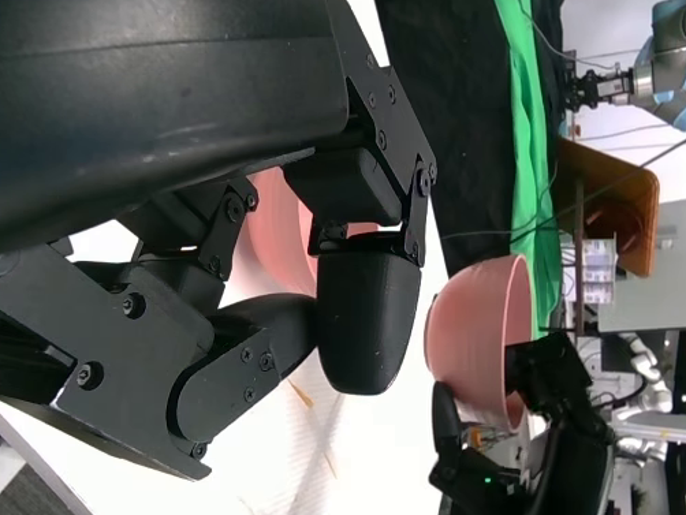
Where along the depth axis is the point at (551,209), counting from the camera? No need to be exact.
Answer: 110 cm
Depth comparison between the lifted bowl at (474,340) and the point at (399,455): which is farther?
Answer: The point at (399,455)
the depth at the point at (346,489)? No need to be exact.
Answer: 47 cm
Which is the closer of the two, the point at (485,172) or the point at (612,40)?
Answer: The point at (485,172)
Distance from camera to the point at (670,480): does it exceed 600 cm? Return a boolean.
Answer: False
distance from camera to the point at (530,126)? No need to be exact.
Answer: 96 cm
